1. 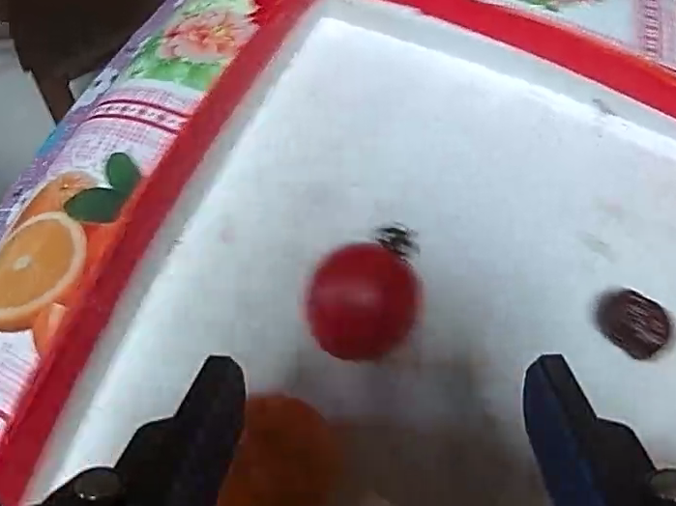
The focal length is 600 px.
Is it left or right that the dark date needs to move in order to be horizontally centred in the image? left
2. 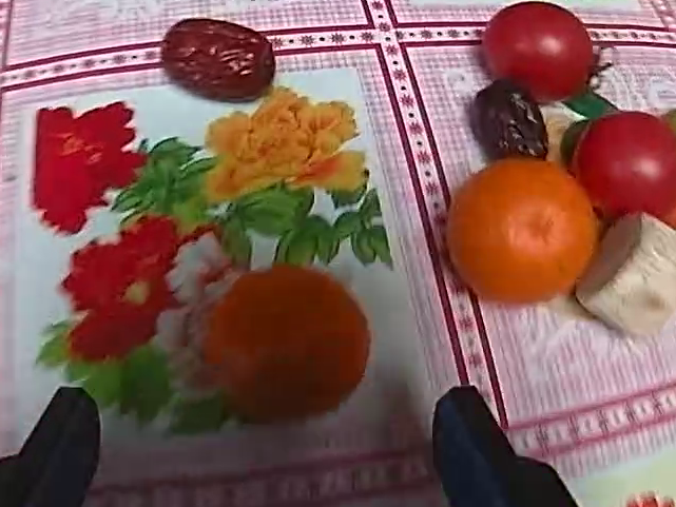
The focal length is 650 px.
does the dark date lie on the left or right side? left
